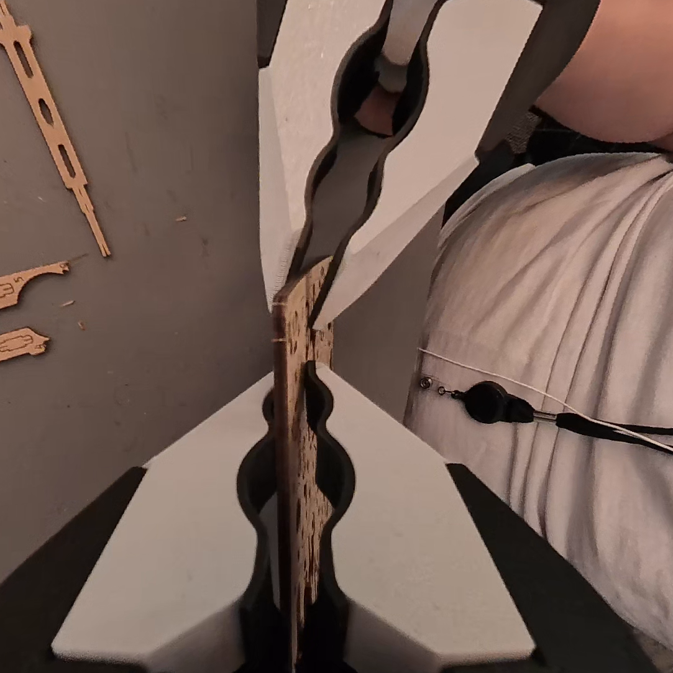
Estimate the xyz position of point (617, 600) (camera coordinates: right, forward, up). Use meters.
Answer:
(0.199, 0.345, -0.192)

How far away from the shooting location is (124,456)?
215 millimetres

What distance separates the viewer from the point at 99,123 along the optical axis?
19.5cm

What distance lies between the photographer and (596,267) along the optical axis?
36.5cm

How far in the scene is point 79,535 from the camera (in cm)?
7.4

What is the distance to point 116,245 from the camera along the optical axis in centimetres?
20.3

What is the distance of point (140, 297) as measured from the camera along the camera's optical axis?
0.692 ft

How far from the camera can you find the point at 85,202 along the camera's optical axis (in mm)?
192

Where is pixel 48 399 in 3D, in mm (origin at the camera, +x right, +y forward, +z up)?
(-119, 194, -28)

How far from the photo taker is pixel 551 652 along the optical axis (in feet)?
0.197

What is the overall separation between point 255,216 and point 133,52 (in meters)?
0.072

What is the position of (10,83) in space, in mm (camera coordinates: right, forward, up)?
(-112, 179, 82)

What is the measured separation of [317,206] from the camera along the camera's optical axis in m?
0.253
